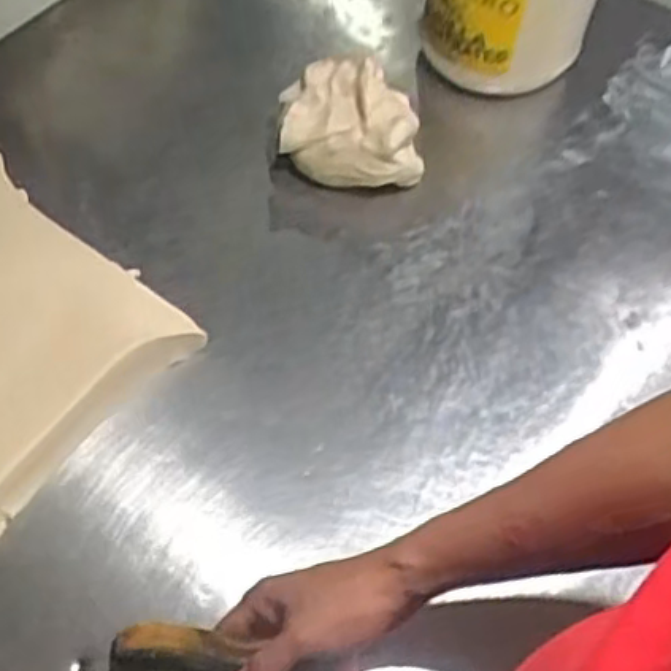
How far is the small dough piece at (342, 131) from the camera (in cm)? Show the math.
Opposite edges: (278, 123), (419, 123)
Actual size ~ 13.4 cm
Size in pixels = 419 - 278 = 141 px
Focal length ~ 910 px
Distance from the camera = focal length * actual size / size in pixels = 910 * 13.4 / 141 = 86.5 cm
